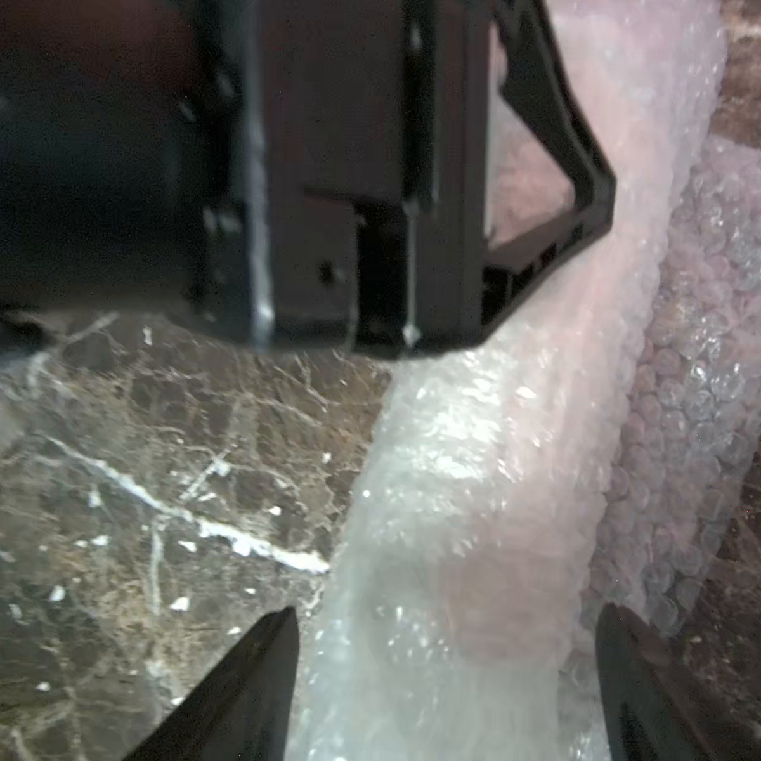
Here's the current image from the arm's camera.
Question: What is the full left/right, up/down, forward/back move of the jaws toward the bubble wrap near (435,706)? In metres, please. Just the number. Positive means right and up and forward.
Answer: (-0.002, -0.030, +0.002)

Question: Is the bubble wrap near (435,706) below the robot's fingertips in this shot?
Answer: yes

